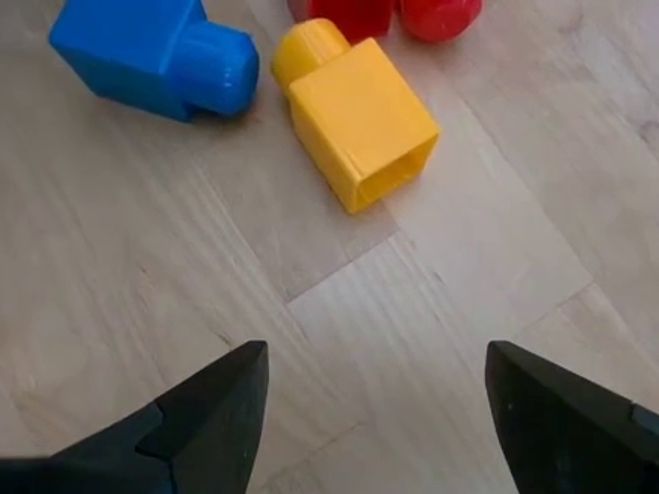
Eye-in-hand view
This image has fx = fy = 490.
Operator: Which way would a fan aimed from the yellow block @ (366, 129) at the blue single-stud brick @ (162, 61) push the air, left or right as seen by the camera?
Robot: left
Operator: In which direction, leftward or rightward from the camera, would a sideways sweep of the blue single-stud brick @ (162, 61) bring it into contact with the yellow block @ (366, 129)?
Robot: rightward
